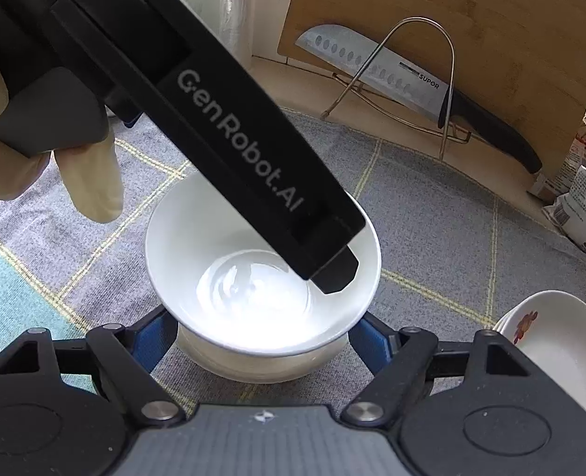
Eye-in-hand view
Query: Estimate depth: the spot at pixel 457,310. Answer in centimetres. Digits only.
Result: 25.5
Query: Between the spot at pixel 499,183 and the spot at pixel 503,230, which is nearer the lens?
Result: spot at pixel 503,230
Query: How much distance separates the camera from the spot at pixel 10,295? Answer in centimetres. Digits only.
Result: 20.0
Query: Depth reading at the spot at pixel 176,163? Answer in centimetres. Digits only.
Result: 31.0
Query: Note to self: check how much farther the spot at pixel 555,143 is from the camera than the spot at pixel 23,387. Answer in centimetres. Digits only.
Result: 24.3
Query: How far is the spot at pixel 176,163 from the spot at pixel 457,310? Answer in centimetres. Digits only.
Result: 28.0
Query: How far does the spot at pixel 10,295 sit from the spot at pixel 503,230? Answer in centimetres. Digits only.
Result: 45.6
